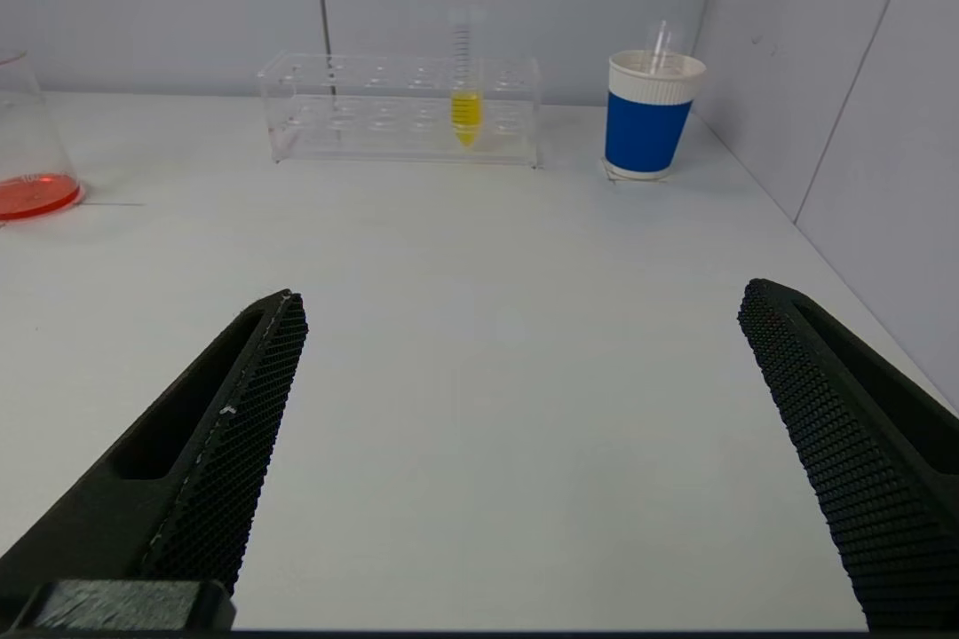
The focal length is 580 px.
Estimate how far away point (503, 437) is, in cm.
27.3
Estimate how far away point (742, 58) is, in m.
0.536
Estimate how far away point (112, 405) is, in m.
0.281
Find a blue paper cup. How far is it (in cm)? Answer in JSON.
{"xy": [649, 98], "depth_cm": 45.3}
